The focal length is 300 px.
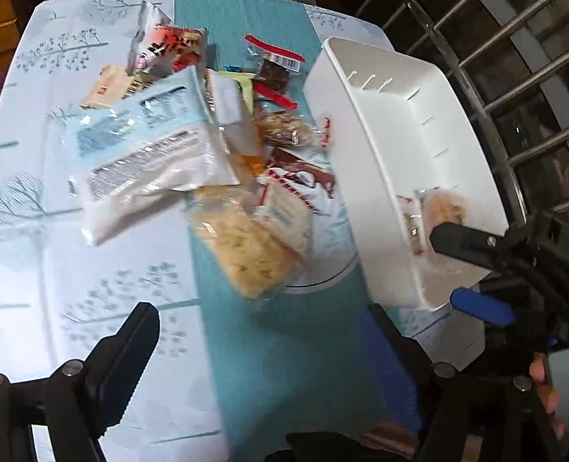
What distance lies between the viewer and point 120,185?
0.22 metres

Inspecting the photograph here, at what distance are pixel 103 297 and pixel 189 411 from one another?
0.13 metres

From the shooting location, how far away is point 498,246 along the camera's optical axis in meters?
0.12

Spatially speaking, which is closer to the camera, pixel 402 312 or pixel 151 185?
pixel 151 185

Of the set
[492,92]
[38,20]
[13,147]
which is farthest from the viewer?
[492,92]

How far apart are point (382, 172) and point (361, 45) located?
0.624 ft

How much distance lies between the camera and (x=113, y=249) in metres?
0.24

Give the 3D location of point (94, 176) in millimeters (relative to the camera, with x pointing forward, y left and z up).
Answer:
(217, 160, 46)

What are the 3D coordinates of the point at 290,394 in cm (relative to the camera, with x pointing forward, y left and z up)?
(27.4, -0.9, -16.5)

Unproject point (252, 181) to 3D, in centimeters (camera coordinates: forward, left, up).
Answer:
(28.8, 3.1, 4.8)

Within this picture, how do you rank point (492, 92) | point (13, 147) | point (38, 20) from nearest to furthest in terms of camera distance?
point (13, 147)
point (38, 20)
point (492, 92)

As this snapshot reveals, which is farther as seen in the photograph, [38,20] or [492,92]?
[492,92]

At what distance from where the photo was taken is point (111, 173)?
220 mm

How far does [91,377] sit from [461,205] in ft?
1.52

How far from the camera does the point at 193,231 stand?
27.7 centimetres

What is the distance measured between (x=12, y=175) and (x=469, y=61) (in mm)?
808

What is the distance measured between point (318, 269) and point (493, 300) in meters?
0.18

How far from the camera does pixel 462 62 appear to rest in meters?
0.51

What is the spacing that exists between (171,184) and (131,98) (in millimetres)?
95

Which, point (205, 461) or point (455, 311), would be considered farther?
point (455, 311)

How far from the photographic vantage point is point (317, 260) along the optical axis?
1.060ft

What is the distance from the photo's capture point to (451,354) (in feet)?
1.24

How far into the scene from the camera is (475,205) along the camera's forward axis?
1.343 ft
